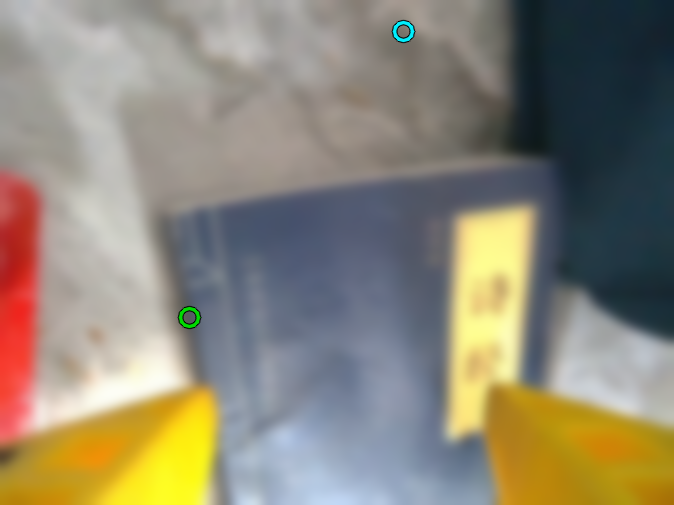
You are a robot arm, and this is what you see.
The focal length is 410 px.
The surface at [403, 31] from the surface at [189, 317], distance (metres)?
0.109 m
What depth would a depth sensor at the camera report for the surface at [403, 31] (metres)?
0.131 m
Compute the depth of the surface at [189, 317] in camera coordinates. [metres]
0.113 m
